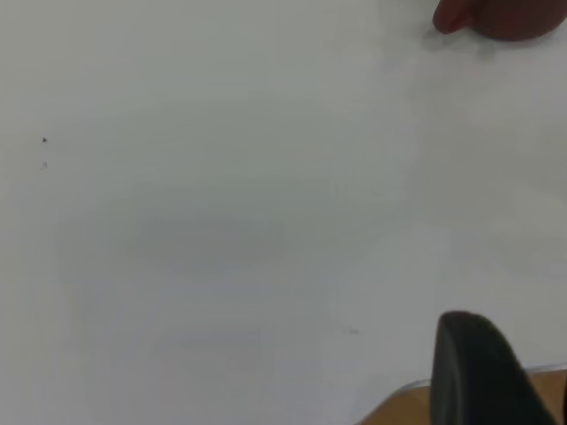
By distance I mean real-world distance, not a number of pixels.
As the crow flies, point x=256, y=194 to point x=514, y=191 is 18.1 cm.
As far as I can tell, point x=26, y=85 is 54.4 cm from the camera.
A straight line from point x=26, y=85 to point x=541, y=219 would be 38.6 cm long.
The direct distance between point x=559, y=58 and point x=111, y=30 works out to 34.7 cm.
